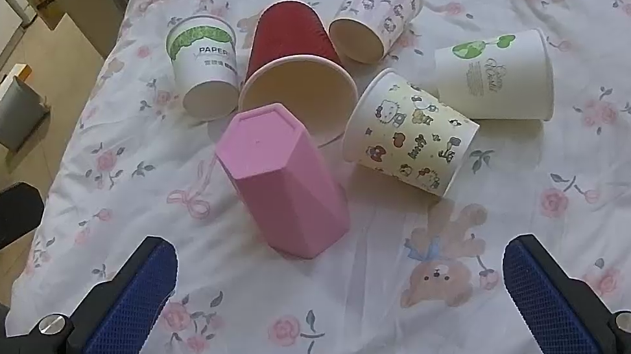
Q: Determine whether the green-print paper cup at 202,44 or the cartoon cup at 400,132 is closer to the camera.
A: It's the cartoon cup.
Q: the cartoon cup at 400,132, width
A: The cartoon cup at 400,132: about 7.2 cm.
